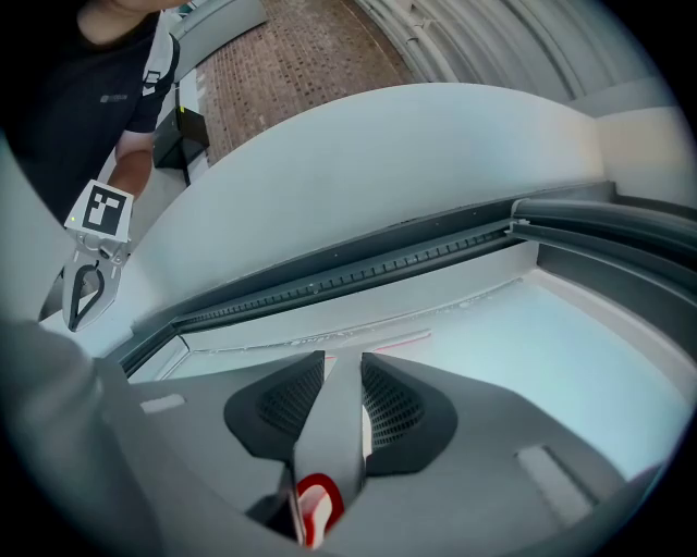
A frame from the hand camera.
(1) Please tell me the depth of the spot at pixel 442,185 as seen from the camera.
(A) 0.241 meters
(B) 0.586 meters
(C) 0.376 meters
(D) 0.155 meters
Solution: (A) 0.241 meters
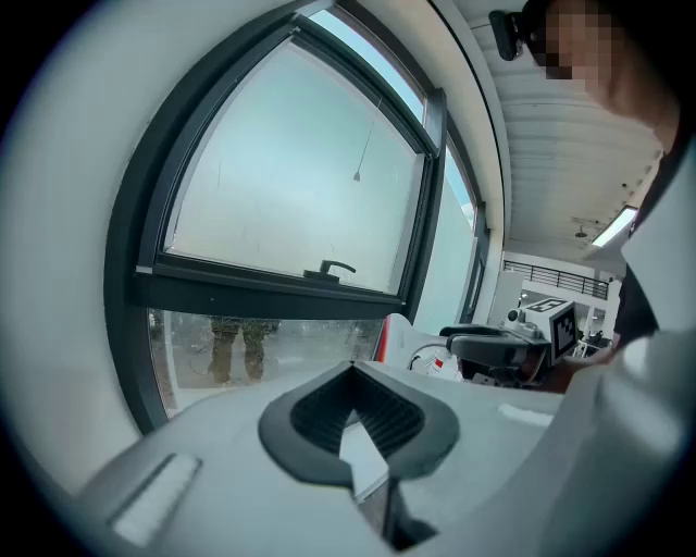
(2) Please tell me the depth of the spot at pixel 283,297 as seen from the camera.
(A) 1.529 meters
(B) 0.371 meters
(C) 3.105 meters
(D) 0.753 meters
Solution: (B) 0.371 meters
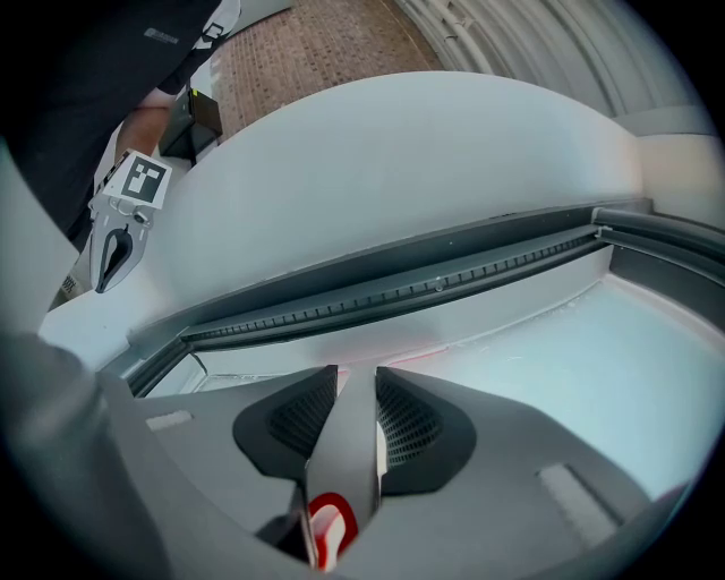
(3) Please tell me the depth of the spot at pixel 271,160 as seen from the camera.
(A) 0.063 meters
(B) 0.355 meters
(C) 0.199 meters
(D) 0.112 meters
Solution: (C) 0.199 meters
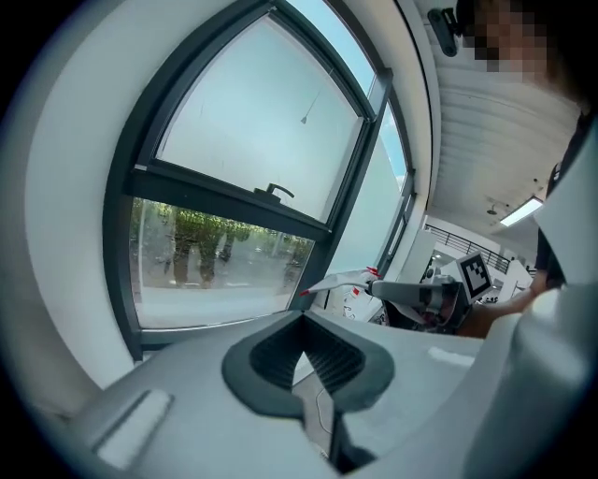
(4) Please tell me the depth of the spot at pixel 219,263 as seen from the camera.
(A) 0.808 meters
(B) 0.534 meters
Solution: (B) 0.534 meters
